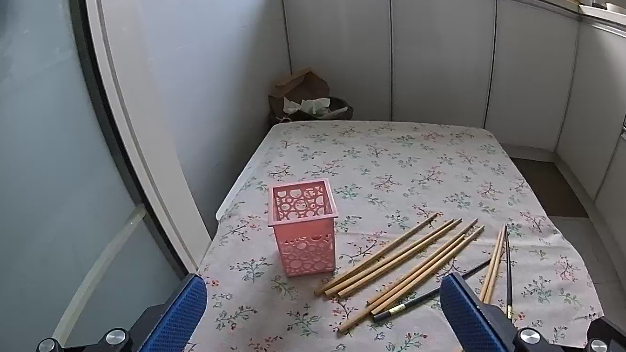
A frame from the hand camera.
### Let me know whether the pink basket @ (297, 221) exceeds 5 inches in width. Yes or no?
no

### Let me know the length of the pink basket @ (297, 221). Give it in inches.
4.7 inches

